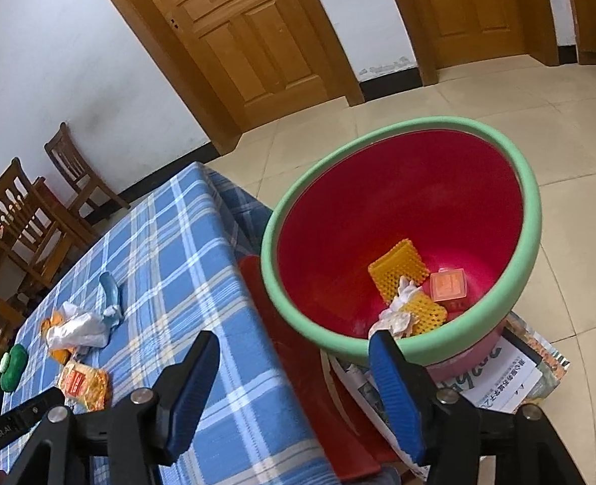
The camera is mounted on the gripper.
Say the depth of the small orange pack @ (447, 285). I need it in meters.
0.377 meters, roughly.
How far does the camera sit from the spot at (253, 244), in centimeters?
Estimated at 55.0 centimeters.
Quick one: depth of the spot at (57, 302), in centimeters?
Roughly 40.5 centimeters from the viewpoint.
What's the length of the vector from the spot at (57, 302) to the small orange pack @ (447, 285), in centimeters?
Around 61.7 centimeters.
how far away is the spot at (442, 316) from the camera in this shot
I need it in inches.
That's 14.2 inches.
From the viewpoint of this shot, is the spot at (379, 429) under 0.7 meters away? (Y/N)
Y
